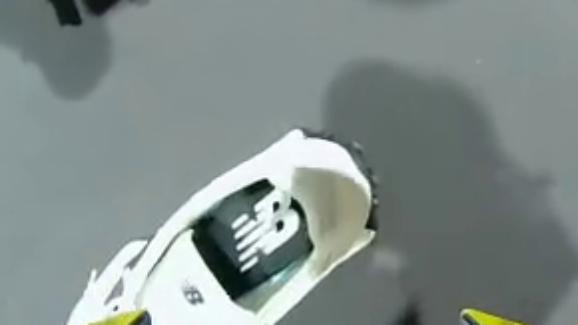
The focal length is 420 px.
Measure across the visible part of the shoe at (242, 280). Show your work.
Actual size ≈ 7.8 cm
Endpoints: (186, 203), (274, 323)
Size in pixels = √((274 - 186)² + (323 - 203)²) = 149 px
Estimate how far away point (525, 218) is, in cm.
28.9
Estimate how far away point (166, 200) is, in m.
0.303
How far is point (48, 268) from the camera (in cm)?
30.8
